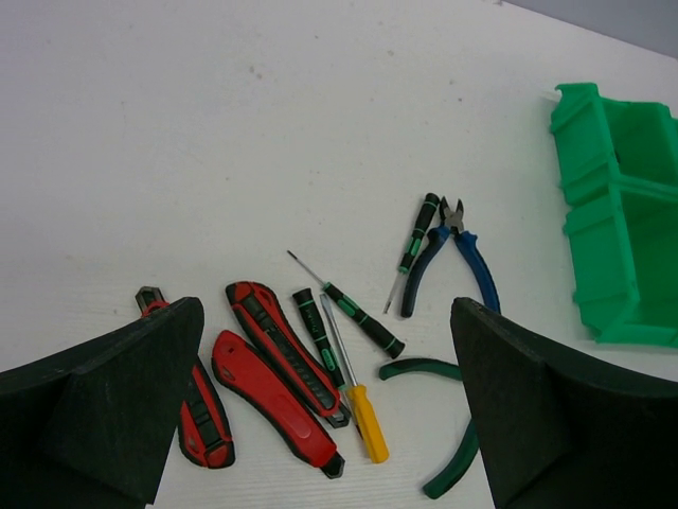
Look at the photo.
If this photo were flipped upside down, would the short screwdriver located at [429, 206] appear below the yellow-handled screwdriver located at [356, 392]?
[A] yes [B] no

[A] yes

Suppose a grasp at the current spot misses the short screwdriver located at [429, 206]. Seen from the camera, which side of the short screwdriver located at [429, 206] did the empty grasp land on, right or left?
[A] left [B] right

[A] left

